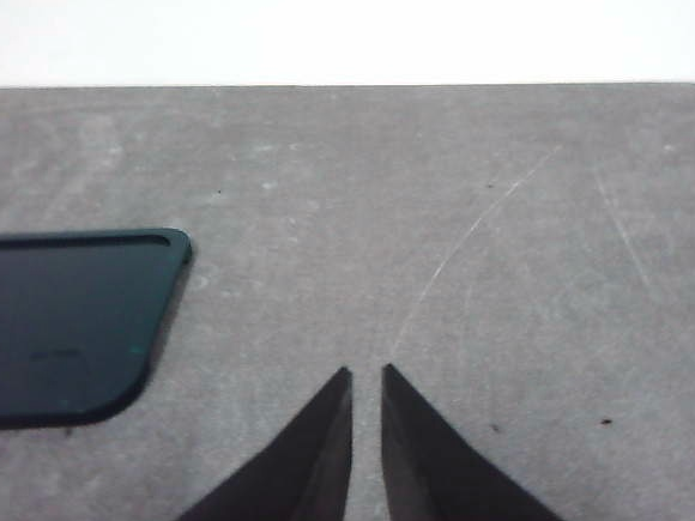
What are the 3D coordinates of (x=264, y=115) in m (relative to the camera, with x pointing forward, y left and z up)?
(0.596, 0.091, 0.160)

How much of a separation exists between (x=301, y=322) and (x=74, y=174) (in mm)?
288

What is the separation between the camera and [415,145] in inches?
20.69

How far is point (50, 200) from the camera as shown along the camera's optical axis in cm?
43.8

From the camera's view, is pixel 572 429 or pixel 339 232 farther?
pixel 339 232

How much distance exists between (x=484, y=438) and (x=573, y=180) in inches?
11.50

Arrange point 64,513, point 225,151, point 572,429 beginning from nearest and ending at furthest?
point 64,513 < point 572,429 < point 225,151

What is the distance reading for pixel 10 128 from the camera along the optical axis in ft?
1.863

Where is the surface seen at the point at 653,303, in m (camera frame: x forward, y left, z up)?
(0.322, -0.184, -0.026)

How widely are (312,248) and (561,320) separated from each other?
0.169 meters

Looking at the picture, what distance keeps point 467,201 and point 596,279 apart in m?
0.123

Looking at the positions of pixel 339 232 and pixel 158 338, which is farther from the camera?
pixel 339 232

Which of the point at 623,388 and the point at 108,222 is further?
the point at 108,222

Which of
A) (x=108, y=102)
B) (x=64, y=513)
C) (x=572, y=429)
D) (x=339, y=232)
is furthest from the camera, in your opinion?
(x=108, y=102)

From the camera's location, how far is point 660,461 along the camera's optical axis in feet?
0.765

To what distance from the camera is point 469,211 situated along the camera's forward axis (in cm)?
41.8

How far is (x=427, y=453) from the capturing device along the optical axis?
83mm

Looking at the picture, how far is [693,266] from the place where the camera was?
13.84 inches

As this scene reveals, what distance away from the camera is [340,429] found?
0.097 meters

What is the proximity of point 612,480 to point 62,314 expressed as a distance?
29.6cm

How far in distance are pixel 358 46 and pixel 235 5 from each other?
15.2 centimetres

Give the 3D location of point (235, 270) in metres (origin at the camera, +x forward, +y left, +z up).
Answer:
(0.358, 0.074, -0.006)

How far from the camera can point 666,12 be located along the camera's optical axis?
0.629m
